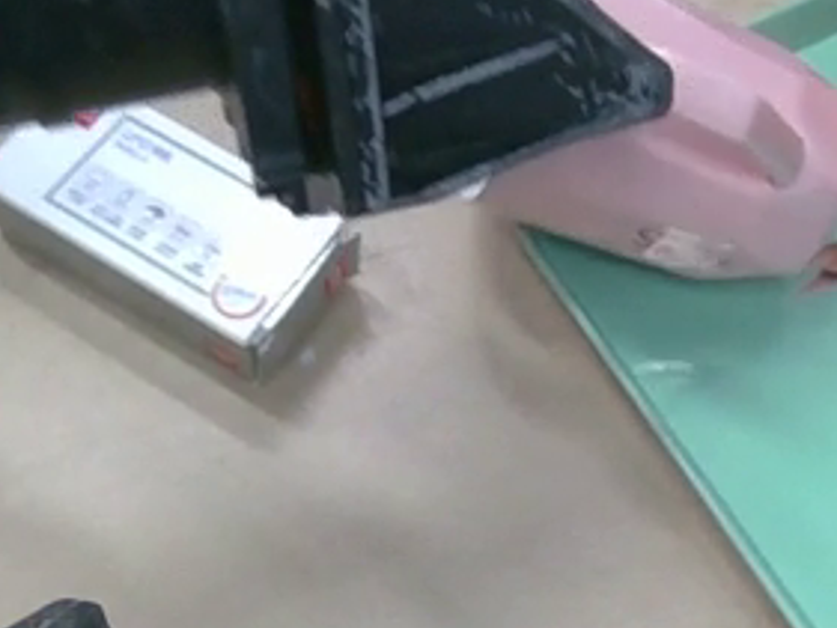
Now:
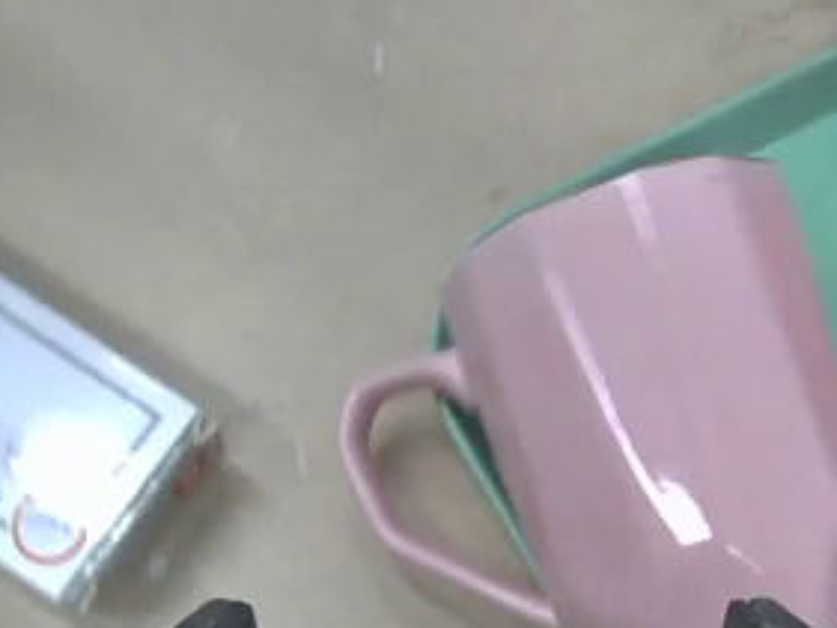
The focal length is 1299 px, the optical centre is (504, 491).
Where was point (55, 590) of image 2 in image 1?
[242, 337]
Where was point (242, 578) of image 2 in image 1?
[371, 362]
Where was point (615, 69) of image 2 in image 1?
hidden
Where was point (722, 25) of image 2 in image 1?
out of view
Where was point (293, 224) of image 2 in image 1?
hidden
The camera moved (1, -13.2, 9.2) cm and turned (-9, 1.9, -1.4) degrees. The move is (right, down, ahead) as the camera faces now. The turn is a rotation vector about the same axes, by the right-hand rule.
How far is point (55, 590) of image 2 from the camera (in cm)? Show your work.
In image 1: (242, 337)
Lens distortion: small
Without the rotation = (242, 337) rotated by (9, -1.9, 1.4) degrees = (194, 115)
Disparity in y = 115 - 590 = -475 px
Pixels from centre = 115 - 491 = -376 px
Depth = (focal length · move down - pixels from centre · move ahead) / disparity = (1299 · (-13.2) - (-376) · 9.2) / (-475) = (-17146.8 - (-3459.2)) / (-475) = -13687.6 / (-475) = 28.8 cm
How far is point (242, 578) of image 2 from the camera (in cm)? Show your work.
In image 1: (371, 362)
Lens distortion: small
Without the rotation = (371, 362) rotated by (9, -1.9, 1.4) degrees = (329, 146)
Disparity in y = 146 - 578 = -432 px
Pixels from centre = 146 - 491 = -345 px
Depth = (focal length · move down - pixels from centre · move ahead) / disparity = (1299 · (-13.2) - (-345) · 9.2) / (-432) = (-17146.8 - (-3174)) / (-432) = -13972.8 / (-432) = 32.3 cm
